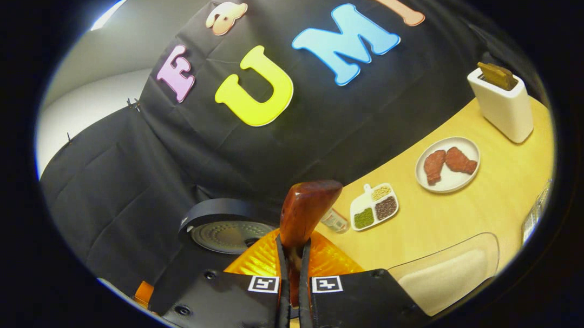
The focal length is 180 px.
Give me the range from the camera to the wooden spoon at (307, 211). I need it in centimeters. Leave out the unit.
9.8
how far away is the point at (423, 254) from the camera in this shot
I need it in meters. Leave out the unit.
0.254
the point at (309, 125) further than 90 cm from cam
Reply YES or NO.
NO.
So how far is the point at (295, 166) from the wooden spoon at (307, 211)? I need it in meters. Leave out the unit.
0.711
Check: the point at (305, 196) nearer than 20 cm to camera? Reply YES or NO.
YES.
